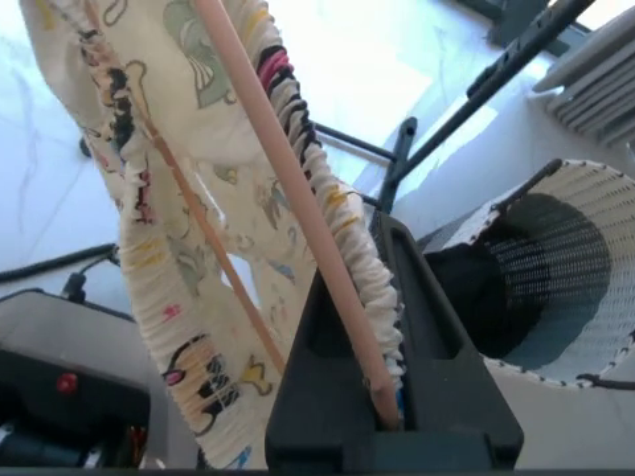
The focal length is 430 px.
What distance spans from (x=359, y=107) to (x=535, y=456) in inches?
38.31

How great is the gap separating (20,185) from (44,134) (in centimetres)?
12.2

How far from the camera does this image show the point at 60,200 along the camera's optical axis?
0.922m

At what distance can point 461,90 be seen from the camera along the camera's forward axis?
3.743 feet

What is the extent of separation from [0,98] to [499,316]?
4.043ft

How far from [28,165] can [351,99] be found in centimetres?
74.7

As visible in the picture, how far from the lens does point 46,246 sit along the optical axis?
2.956 feet

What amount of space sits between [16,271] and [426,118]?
1007 mm

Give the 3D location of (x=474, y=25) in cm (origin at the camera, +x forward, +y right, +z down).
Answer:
(117.1, 44.0, -59.5)

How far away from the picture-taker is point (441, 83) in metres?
1.129

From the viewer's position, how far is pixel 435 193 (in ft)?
3.576

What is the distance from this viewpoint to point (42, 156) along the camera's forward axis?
0.928 metres

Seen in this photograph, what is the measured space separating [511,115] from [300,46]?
603 mm

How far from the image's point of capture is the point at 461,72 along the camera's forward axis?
114.6cm

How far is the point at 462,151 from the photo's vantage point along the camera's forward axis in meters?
1.122

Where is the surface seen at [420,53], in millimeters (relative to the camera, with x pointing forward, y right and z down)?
(1130, 276, -495)

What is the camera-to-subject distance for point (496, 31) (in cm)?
116.6

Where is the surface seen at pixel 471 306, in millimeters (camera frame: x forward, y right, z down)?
(1026, 377, 166)
